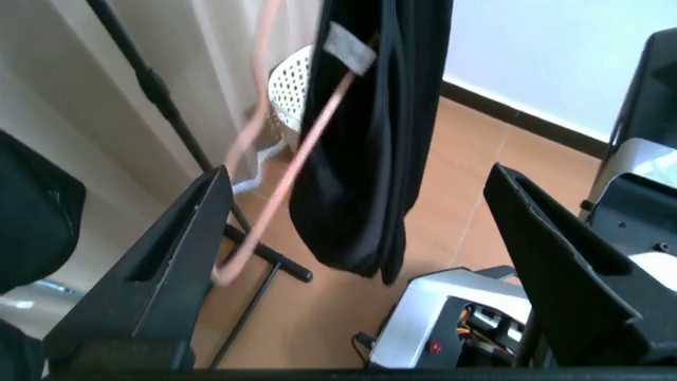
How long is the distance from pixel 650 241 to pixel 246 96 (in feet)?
3.434

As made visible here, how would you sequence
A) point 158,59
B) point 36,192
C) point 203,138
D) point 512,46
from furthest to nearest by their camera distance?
point 512,46, point 203,138, point 158,59, point 36,192

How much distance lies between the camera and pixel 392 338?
85.4 centimetres

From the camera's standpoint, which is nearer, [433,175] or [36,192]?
[36,192]

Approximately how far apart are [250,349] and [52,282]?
568 mm

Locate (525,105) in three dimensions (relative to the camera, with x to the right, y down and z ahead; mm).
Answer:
(758, -341, 1382)

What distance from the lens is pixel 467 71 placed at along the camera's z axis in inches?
55.51

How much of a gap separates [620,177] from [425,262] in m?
0.882

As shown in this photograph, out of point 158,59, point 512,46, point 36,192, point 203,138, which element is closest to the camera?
point 36,192

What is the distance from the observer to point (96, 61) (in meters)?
0.605

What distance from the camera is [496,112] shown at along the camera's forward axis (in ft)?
4.748

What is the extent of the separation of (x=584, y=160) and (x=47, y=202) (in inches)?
65.88

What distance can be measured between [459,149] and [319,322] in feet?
2.831

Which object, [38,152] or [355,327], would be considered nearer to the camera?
[38,152]

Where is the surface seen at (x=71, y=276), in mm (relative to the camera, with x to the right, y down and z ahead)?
(-590, 193, 765)

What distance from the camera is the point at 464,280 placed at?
0.916m

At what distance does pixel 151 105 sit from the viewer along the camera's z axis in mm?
767

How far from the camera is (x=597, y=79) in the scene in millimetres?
1164

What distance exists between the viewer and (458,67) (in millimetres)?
1414

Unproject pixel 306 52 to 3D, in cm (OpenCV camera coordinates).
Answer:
(-11.0, -50.7, 127.0)

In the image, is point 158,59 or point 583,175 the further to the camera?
point 583,175

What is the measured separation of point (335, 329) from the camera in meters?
1.095

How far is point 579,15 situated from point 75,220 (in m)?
1.411
